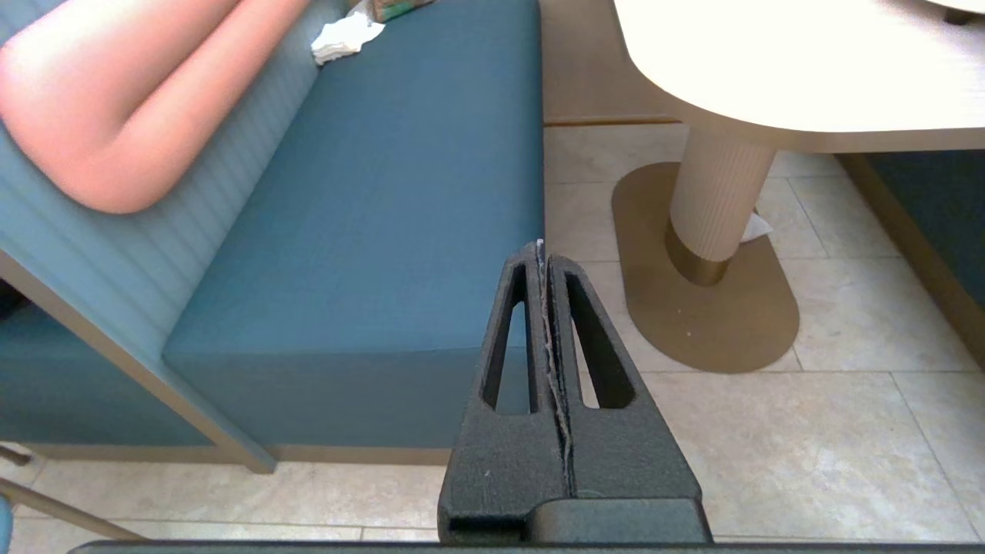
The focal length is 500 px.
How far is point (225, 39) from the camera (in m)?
0.665
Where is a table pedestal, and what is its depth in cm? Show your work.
Pixel: (709, 295)
Endpoints: (688, 141), (722, 371)
Apparent size = √((722 - 688)² + (371 - 141)²) = 232 px
True size ≈ 48.4 cm
Distance from the camera = focal length × true size / apparent size = 500 × 48.4 / 232 = 104.3 cm
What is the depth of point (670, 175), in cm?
142.2
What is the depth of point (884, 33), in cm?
46.6
